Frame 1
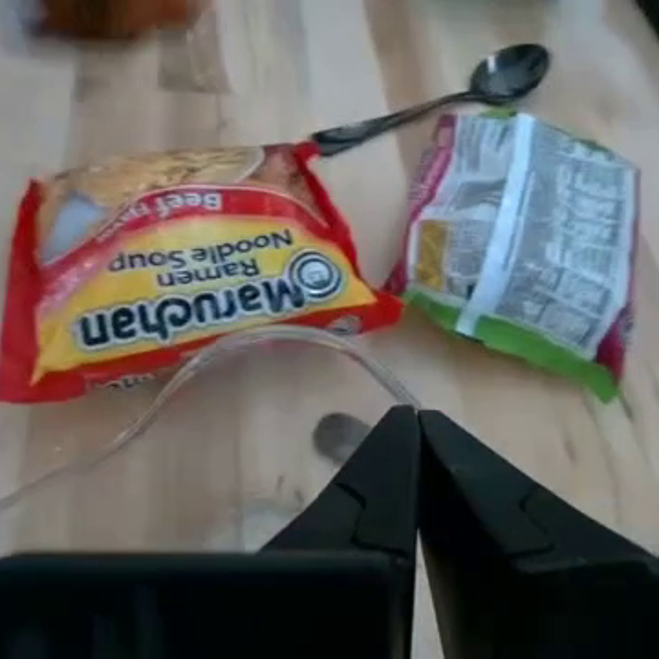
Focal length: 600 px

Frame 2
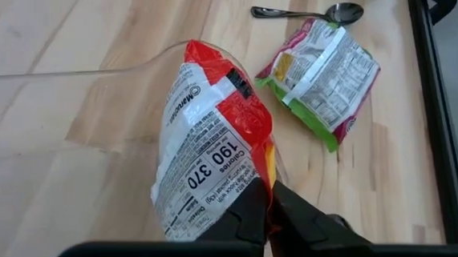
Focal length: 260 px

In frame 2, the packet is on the right.
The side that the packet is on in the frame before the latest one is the left.
